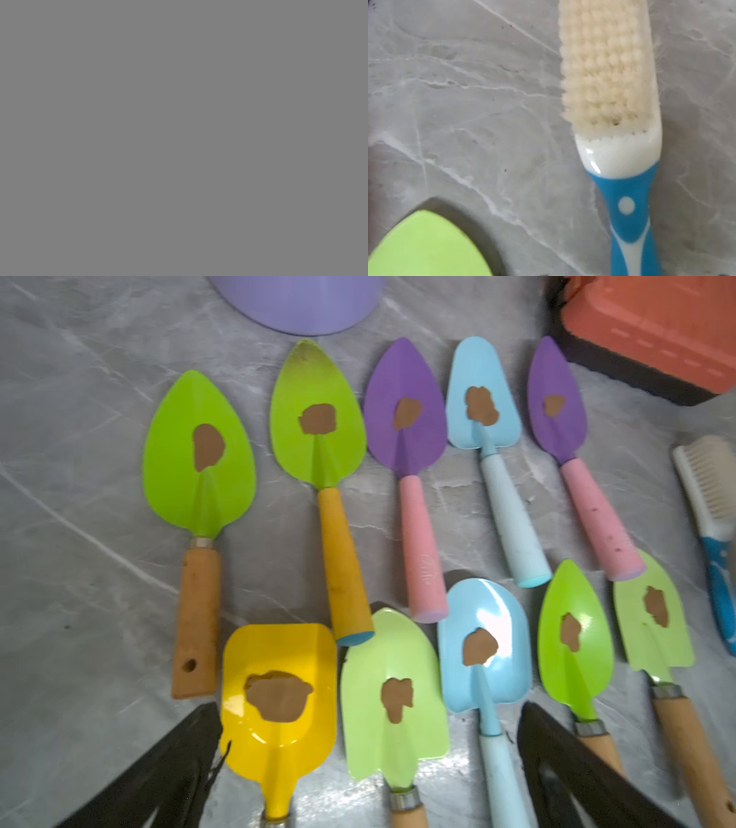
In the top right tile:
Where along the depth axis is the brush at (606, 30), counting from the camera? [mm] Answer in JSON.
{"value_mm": 109}

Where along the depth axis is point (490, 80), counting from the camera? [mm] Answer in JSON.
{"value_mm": 158}

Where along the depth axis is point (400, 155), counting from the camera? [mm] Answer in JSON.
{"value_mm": 172}

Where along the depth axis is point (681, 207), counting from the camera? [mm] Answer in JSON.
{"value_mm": 125}

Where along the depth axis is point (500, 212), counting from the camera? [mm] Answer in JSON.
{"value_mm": 154}

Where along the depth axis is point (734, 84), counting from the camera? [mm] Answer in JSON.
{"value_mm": 118}

